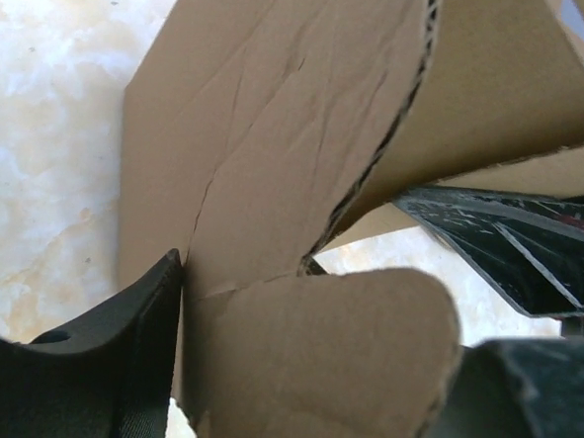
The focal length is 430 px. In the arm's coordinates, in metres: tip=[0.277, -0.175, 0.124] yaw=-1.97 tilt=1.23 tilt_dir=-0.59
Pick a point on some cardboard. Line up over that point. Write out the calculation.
Cardboard: at (292, 121)
Spot straight below the gripper: (145, 287)
Gap right in the image ~ -0.017 m (measured in the arm's xy plane; from this camera angle, the point appears right of the landing spot)
Gap up in the image ~ 0.020 m
Image right, in the arm's axes = (cos(yaw), sin(yaw)) = (cos(-1.97), sin(-1.97)) = (-0.389, -0.921)
Image up, in the arm's axes = (-sin(yaw), cos(yaw)) = (0.921, -0.389)
Move = gap right * image right + gap up * image up = -0.017 * (-0.389, -0.921) + 0.020 * (0.921, -0.389) = (0.025, 0.008) m
Target = tip + move = (0.277, -0.175) + (0.025, 0.008) = (0.302, -0.167) m
Distance to move = sqrt(0.025**2 + 0.008**2) = 0.026 m
Lined up before moving (within 0.02 m)? 0.026 >= 0.02, so no
